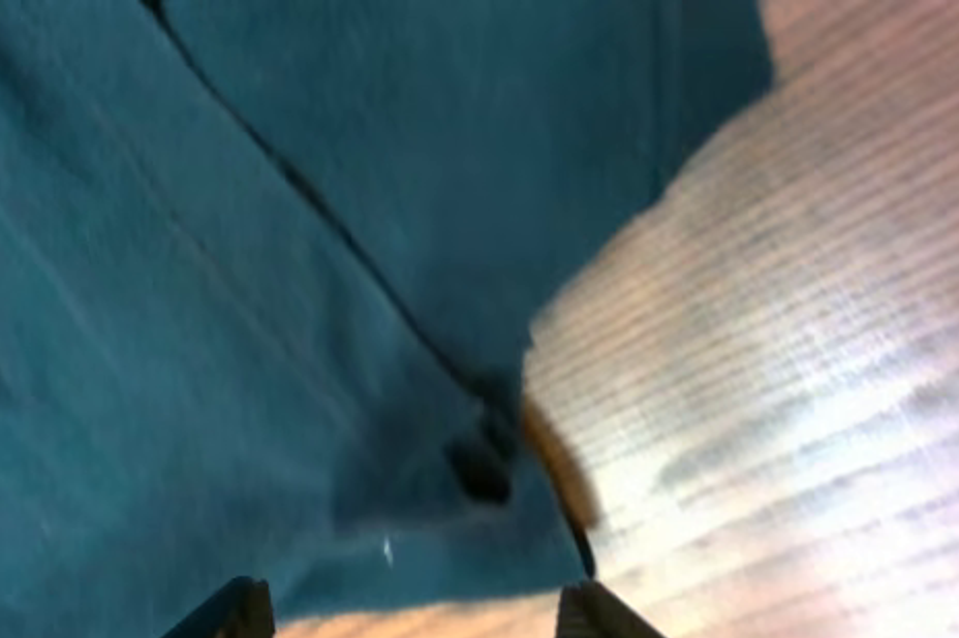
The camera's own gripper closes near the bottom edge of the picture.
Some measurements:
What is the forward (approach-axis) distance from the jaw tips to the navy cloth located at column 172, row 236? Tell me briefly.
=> Roughly 7.2 centimeters.
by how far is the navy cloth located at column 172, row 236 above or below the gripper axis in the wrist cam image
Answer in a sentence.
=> Jog 3.7 centimeters up.
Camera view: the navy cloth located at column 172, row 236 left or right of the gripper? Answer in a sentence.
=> I'd say left.
